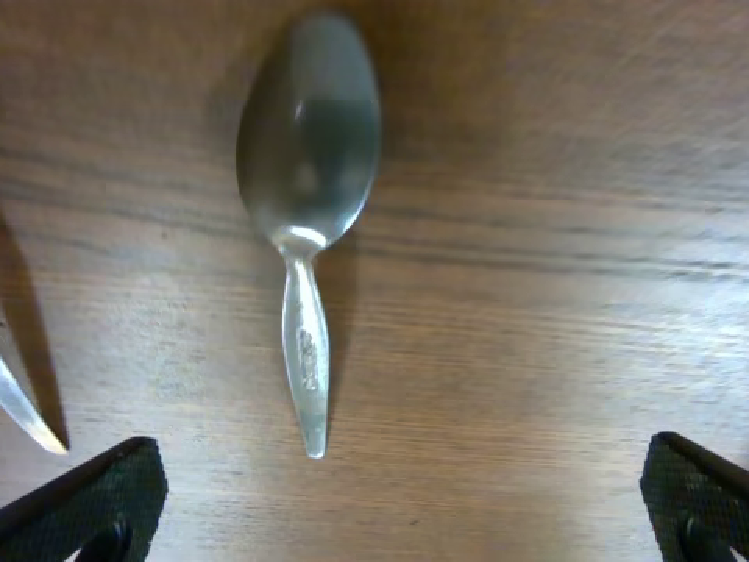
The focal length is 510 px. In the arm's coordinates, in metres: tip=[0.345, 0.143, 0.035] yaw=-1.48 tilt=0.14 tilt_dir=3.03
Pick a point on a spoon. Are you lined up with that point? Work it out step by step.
Spoon: at (309, 130)
Going straight down, the gripper lands at: (409, 313)
Error right in the picture ≈ -0.018 m
Error up in the picture ≈ 0.052 m
Picture right, in the arm's axes = (cos(yaw), sin(yaw)) = (cos(-1.48), sin(-1.48)) = (0.091, -0.996)
Picture up, in the arm's axes = (-sin(yaw), cos(yaw)) = (0.996, 0.091)
Move = error right × picture right + error up × picture up = -0.018 × (0.091, -0.996) + 0.052 × (0.996, 0.091) = (0.050, 0.023) m
New position = tip + move = (0.345, 0.143) + (0.050, 0.023) = (0.395, 0.166) m
Distance to move = √(0.050² + 0.023²) = 0.055 m
Lined up (within 0.02 m)? 0.055 ≥ 0.02, so no
